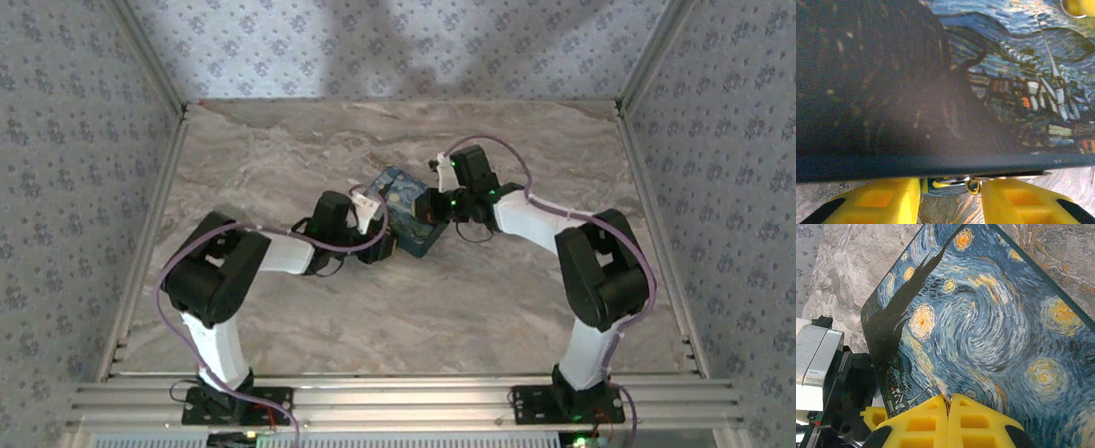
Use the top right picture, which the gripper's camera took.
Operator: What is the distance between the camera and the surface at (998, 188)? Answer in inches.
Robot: It's about 2.8 inches away.
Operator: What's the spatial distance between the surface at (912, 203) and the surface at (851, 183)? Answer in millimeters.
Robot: It's about 34 millimeters.
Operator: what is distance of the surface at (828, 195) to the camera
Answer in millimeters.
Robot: Roughly 81 millimeters.
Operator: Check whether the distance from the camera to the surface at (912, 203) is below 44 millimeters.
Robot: No
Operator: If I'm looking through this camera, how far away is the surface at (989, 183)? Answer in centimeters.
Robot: Around 7.6 centimeters.
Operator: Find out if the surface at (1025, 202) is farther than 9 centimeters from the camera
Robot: No
